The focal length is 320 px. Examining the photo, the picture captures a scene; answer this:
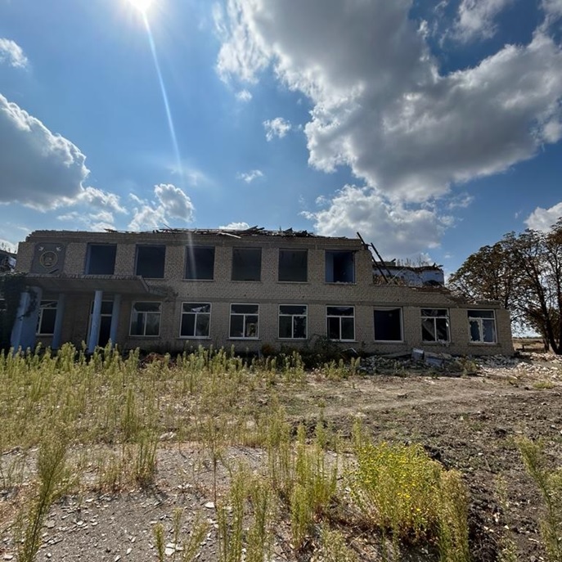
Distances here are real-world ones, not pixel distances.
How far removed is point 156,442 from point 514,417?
7015 millimetres

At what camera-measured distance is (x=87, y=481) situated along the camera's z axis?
3.28m

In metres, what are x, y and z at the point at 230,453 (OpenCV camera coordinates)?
(-0.65, 2.21, 4.12)

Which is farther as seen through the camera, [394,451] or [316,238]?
[316,238]

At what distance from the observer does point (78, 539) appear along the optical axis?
249cm

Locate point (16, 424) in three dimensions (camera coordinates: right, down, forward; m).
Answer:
(-3.79, 2.06, 4.61)

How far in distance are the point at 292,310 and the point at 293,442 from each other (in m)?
15.0

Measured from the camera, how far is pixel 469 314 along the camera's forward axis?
1980 cm

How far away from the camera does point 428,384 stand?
1119 cm

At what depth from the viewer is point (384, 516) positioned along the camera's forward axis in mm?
2602

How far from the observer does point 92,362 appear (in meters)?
7.31

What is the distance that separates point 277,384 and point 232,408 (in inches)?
135

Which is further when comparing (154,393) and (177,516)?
(154,393)

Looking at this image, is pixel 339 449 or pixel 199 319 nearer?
pixel 339 449

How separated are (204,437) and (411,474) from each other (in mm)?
2875

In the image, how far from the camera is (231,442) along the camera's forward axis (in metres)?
4.54

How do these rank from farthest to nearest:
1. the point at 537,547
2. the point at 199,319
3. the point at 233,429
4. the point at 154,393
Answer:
the point at 199,319 → the point at 154,393 → the point at 233,429 → the point at 537,547

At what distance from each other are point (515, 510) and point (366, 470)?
5.50 ft

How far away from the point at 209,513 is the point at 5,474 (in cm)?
251

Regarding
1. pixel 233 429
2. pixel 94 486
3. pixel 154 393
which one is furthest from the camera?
pixel 154 393

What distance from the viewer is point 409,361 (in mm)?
17047

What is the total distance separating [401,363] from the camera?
16.5 meters

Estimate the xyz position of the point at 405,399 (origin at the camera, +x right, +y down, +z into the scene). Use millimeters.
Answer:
(3320, 3167, 8578)
